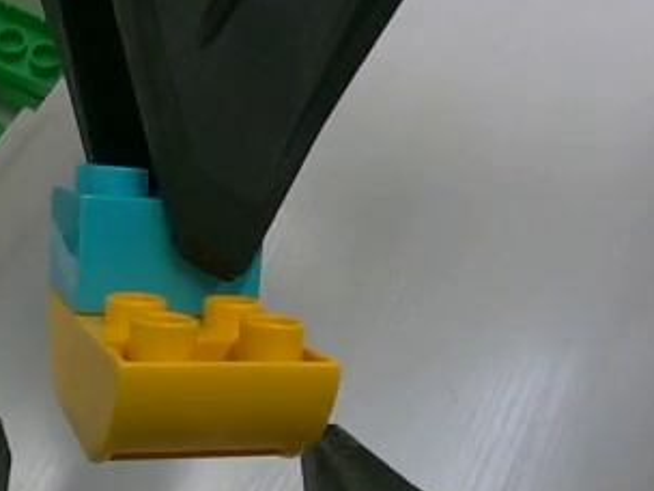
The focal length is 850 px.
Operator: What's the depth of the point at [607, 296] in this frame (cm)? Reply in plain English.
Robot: The camera depth at the point at [607, 296] is 42.4 centimeters.
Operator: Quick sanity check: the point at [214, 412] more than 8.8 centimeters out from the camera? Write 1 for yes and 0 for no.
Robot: 1
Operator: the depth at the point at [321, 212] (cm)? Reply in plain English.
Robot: In this image, the depth of the point at [321, 212] is roughly 40.0 centimeters.
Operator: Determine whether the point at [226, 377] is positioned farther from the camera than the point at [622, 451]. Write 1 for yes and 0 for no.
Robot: 0
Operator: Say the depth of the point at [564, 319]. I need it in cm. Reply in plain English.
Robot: Relative to the camera, the point at [564, 319] sits at a depth of 41.2 centimeters.
